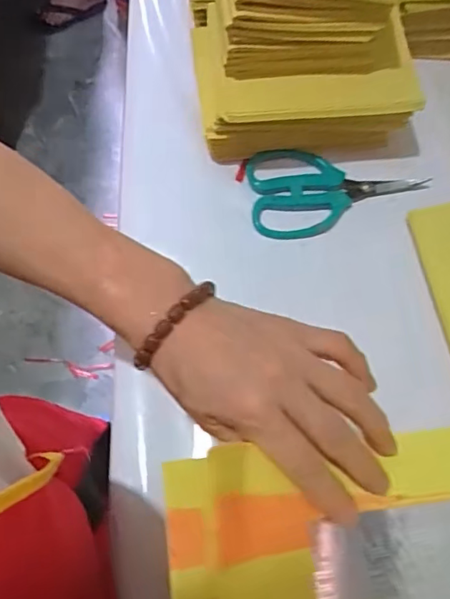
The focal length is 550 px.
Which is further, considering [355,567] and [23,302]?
[23,302]

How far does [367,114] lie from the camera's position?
16.98 inches

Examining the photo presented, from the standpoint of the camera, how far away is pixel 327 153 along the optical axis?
0.49 metres

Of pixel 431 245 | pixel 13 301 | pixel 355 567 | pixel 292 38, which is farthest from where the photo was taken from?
pixel 13 301

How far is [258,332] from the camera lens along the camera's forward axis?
282mm

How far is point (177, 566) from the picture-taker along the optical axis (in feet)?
0.90

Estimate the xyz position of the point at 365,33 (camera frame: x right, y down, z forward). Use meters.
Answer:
(0.104, -0.197, 0.399)

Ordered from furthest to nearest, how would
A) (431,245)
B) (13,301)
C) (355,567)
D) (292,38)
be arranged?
(13,301), (431,245), (292,38), (355,567)

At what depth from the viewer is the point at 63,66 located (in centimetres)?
181.2

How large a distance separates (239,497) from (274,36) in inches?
12.58

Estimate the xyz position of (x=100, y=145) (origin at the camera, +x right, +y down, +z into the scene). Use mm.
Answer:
(-411, -509, 1778)

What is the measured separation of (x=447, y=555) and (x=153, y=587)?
0.595 feet

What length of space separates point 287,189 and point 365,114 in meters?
0.09

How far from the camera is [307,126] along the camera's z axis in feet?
1.44

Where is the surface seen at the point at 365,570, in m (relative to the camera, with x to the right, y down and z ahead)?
(0.069, 0.133, 0.275)

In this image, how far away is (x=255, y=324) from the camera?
0.940 feet

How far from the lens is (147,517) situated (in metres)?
0.37

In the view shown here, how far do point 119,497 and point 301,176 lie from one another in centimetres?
29.2

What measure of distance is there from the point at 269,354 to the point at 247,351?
0.42 inches

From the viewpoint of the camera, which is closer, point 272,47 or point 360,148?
point 272,47

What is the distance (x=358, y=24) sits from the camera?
0.39 metres

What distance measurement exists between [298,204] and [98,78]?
1.46 m
